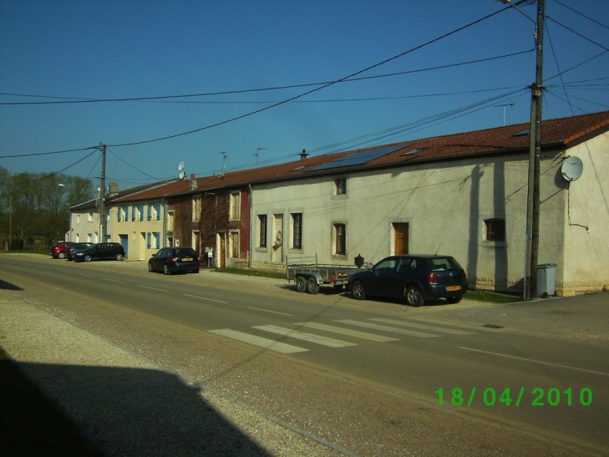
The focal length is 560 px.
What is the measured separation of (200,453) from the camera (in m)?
4.84

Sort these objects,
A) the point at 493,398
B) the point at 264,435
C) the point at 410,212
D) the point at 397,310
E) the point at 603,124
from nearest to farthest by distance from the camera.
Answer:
the point at 264,435, the point at 493,398, the point at 397,310, the point at 603,124, the point at 410,212

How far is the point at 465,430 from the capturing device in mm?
5642

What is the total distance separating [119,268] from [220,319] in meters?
26.9

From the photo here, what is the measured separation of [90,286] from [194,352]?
1518 cm

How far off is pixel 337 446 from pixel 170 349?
17.1 ft

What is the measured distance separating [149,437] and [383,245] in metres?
21.3

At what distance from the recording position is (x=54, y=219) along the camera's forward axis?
2964 inches

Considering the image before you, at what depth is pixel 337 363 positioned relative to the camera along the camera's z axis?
8.76 metres

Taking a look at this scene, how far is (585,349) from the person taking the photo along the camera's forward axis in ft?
34.3

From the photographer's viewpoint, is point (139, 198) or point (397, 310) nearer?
point (397, 310)

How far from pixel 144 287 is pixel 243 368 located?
1582cm

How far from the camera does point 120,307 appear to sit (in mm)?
15848

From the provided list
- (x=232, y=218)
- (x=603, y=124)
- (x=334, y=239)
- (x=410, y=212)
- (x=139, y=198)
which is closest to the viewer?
(x=603, y=124)

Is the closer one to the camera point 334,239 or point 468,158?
point 468,158

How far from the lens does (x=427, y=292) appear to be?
55.6ft

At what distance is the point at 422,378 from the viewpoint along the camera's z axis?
7.78 meters

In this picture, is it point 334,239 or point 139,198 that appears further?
point 139,198

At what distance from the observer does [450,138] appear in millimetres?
27536

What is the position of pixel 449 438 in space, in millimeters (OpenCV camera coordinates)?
(1408, 2031, 5415)

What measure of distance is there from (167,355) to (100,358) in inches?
41.0

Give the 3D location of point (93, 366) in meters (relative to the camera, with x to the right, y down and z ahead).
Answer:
(-3.06, 2.00, 8.10)

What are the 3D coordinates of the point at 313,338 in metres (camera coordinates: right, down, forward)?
(0.18, 2.18, 11.07)
